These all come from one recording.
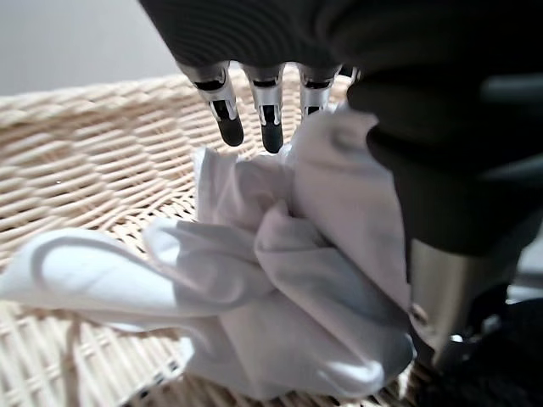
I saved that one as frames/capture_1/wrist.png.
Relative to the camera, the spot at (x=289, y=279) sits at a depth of 13 cm.
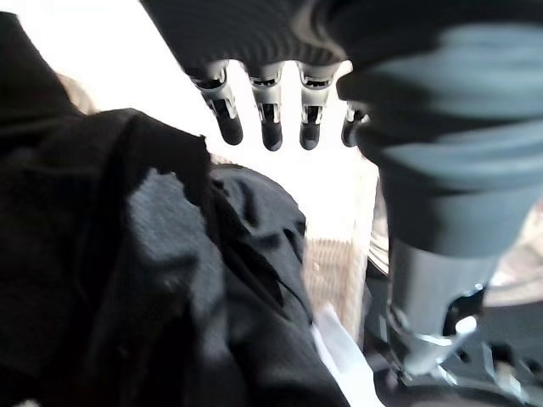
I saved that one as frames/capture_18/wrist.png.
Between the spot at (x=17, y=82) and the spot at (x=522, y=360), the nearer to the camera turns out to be the spot at (x=17, y=82).
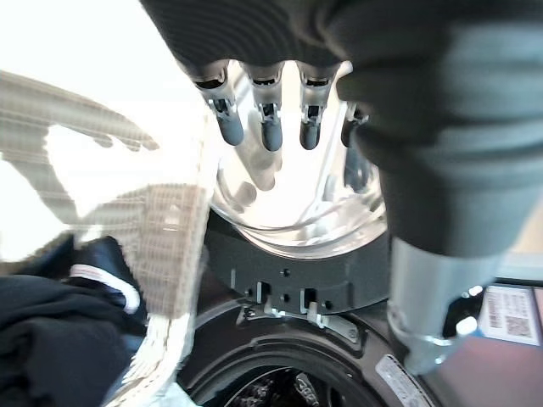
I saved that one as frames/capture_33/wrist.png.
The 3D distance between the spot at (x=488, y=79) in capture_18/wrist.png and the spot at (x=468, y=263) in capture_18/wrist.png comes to 4 cm.
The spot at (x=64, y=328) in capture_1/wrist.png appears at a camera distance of 14 cm.
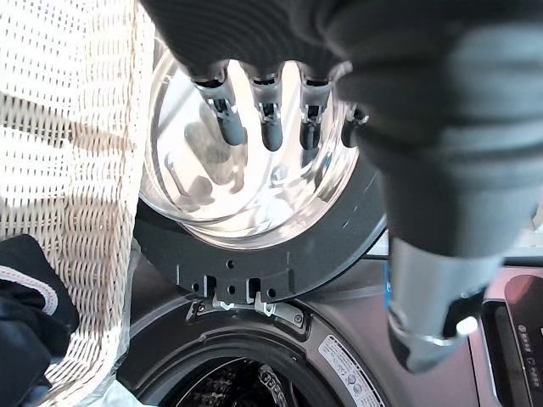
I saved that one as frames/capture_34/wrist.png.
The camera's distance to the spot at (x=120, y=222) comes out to 28 cm.
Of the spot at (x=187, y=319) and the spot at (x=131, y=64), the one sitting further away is the spot at (x=187, y=319).
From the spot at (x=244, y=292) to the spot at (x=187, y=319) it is 12 cm.
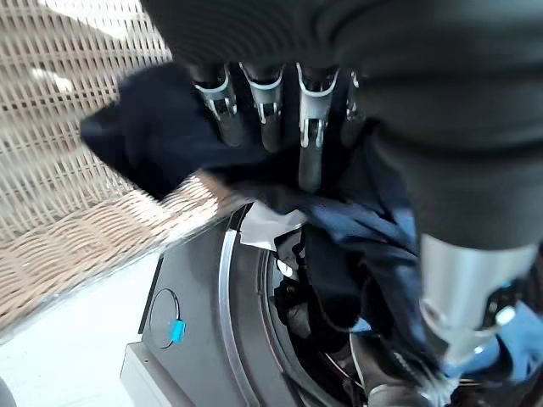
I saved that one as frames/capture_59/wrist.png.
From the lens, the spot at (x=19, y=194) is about 21 cm away.
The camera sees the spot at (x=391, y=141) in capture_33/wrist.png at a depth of 6 cm.
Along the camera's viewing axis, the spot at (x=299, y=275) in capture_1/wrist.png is 13 cm out.
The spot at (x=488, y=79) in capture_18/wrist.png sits 5 cm from the camera.
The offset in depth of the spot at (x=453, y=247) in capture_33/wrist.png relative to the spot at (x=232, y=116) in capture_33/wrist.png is -9 cm.
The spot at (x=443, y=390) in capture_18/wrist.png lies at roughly 32 cm from the camera.
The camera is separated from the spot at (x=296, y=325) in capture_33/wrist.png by 39 cm.
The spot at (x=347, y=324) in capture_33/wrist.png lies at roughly 35 cm from the camera.
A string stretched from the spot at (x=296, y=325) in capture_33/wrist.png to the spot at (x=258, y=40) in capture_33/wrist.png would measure 38 cm.
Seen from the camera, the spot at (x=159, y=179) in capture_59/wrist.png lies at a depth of 17 cm.
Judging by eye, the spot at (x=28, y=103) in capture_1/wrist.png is 18 cm from the camera.
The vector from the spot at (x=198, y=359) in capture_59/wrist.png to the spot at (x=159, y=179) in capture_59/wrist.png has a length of 43 cm.
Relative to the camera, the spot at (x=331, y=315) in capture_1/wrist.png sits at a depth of 12 cm.
